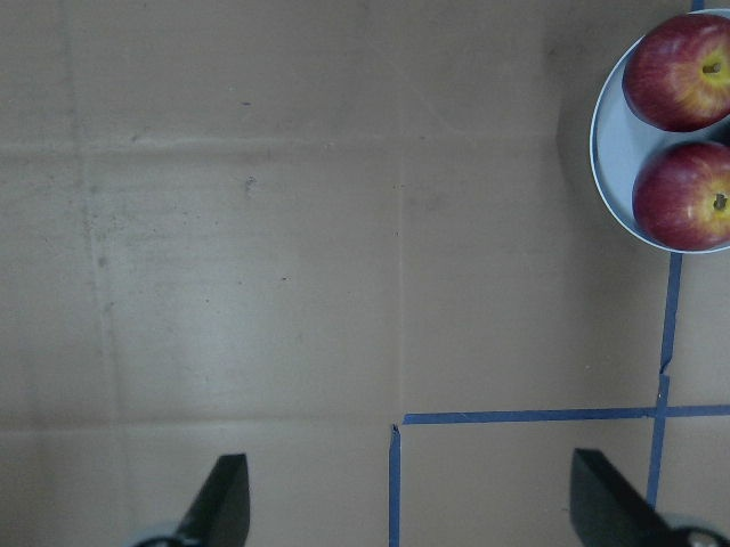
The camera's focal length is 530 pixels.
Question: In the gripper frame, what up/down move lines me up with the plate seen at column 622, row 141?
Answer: up 13.8 cm

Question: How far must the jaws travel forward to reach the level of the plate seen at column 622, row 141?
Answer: approximately 26.9 cm

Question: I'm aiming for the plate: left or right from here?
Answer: right

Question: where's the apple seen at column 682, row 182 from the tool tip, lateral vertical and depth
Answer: right 20.8 cm / up 10.2 cm / forward 21.8 cm

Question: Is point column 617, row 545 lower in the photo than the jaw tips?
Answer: yes

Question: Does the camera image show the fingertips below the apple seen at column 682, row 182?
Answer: yes

